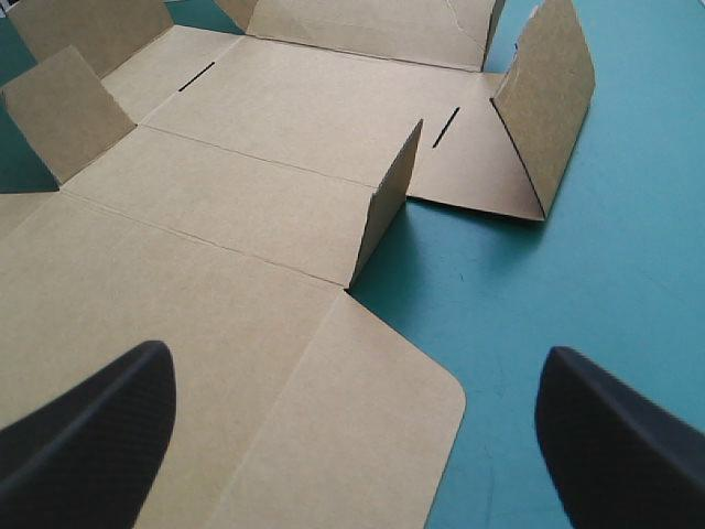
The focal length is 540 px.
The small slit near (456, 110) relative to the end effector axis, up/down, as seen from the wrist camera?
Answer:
0.9 centimetres up
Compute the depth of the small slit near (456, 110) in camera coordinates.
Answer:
48.1 centimetres
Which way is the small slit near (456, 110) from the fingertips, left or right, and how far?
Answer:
9.0 centimetres right
